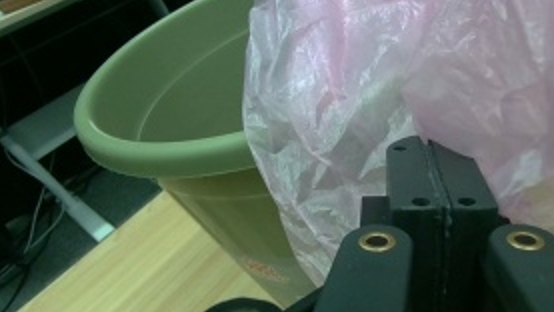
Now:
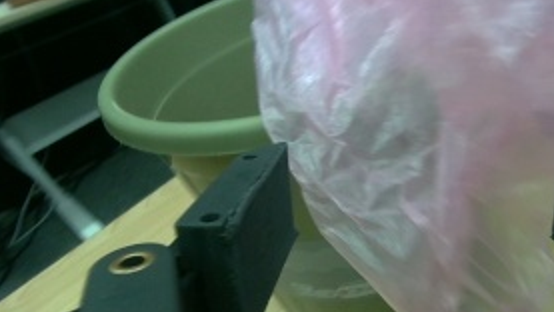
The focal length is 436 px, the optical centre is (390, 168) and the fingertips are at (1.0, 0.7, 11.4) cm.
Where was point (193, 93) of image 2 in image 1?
[179, 102]
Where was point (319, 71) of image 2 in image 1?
[314, 75]
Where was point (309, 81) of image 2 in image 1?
[301, 85]
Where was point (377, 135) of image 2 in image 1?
[370, 155]
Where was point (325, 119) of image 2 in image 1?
[312, 132]
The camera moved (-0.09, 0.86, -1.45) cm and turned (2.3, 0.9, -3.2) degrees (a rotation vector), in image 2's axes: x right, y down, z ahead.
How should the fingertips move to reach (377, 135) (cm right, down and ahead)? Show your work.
In image 1: (370, 155)
Lens distortion: small
Without the rotation = (370, 155) rotated by (-2.3, -0.9, 3.2) degrees = (363, 171)
Parallax in y = 171 - 135 = 36 px
Pixels from centre = 171 - 168 = 3 px
Depth = (focal length × move down - pixels from centre × move ahead) / parallax = (436 × 0.86 - 3 × (-1.45)) / 36 = (374.96 - (-4.35)) / 36 = 379.31 / 36 = 10.5 cm
Right of the camera = (x - centre x) × depth / focal length = (377 - 390) × 10.5 / 436 = -0.3 cm
Down from the camera = (y - centre y) × depth / focal length = (135 - 168) × 10.5 / 436 = -0.8 cm
From the fingertips = (right, down, depth) - fingertips = (-0.3, -0.8, 10.5) - (1.0, 0.7, 11.4) = (-1.3, -1.5, -0.9) cm
If I closed now, would that point be between the fingertips? maybe
